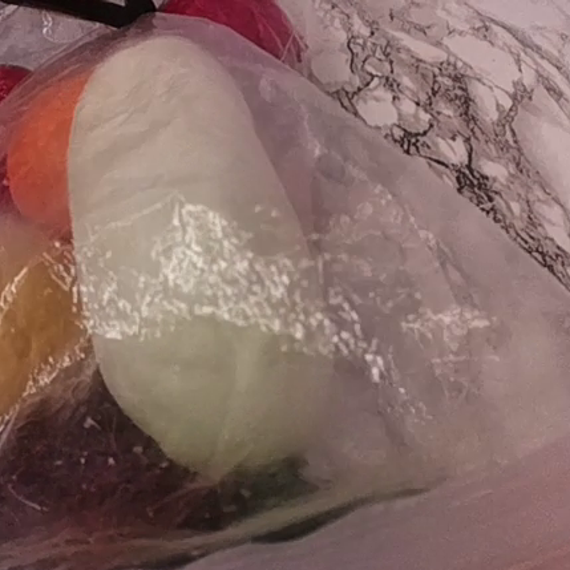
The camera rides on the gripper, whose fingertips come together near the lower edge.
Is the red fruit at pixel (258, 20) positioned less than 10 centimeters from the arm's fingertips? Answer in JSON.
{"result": false}

